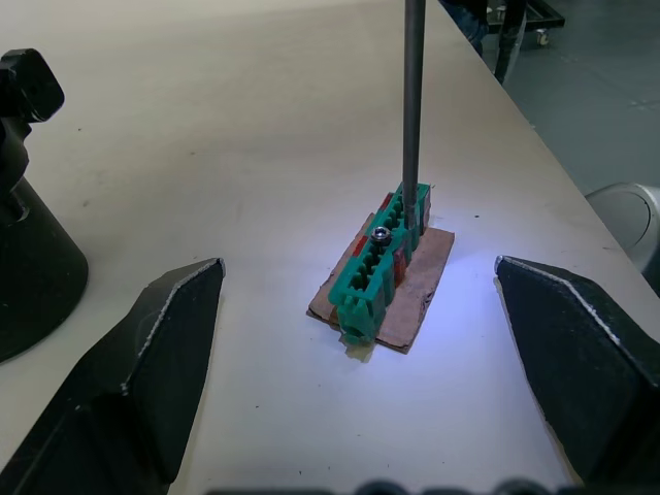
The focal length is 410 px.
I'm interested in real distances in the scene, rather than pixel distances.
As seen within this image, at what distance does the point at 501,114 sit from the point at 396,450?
0.449 ft

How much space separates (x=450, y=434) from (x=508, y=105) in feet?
0.455

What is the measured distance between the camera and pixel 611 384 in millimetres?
62

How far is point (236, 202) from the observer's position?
139mm

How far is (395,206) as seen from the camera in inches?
4.28

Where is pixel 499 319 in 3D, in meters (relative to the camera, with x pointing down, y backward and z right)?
(0.018, -0.100, 0.042)

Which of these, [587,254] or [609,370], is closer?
[609,370]

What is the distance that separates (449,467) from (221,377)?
0.173 feet

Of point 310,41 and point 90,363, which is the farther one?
point 310,41

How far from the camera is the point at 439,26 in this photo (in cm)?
23.7

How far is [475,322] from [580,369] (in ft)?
0.105

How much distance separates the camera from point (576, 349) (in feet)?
0.229

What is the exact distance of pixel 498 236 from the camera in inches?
4.65

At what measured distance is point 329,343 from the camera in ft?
0.326

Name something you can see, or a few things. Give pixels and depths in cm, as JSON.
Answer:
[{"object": "brown card", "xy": [411, 295], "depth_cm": 10.6}]

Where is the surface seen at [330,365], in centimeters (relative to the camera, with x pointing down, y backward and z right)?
(2.8, -9.5, 0.0)

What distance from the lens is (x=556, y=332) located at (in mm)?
76

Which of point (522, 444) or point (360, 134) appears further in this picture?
point (360, 134)
